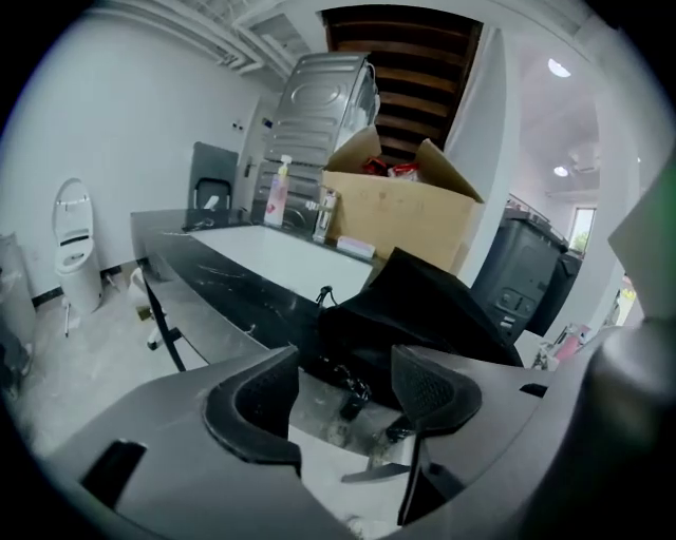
Point x=275, y=214 lies at roughly 21.6 inches from the camera.
Along the camera's viewing axis, point x=458, y=246 is 17.6 inches out.
Point x=227, y=308 sits 5.4 inches from the camera.
